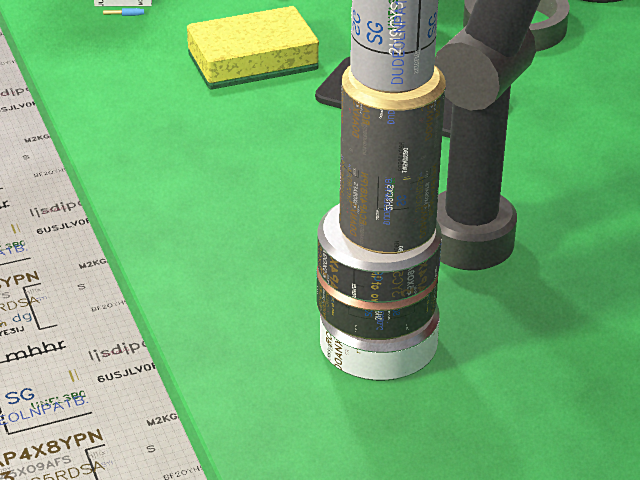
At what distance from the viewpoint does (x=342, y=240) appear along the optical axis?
42.30 inches

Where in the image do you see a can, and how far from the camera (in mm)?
(390, 164), 1013 mm

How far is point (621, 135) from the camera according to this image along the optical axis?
4.476 ft

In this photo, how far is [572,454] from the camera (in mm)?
1064

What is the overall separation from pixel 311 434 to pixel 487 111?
26.5 cm

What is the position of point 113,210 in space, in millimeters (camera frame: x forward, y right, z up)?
(1274, -165, 24)

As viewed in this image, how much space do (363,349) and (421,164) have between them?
0.495ft

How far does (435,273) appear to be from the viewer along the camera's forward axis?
108.7cm

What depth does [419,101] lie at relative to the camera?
39.01 inches

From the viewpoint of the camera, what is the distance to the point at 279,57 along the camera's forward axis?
1420 mm

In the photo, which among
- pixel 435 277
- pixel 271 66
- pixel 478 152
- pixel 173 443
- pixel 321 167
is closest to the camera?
pixel 435 277

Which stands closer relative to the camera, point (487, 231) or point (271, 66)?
point (487, 231)

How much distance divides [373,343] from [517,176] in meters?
0.280

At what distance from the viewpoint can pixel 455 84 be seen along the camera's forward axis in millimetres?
1127

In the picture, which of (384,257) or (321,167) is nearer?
(384,257)

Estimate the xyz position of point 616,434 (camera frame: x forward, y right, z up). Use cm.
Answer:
(107.9, 20.1, -13.2)

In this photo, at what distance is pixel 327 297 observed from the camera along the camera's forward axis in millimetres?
1095

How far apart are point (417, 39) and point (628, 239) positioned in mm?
356
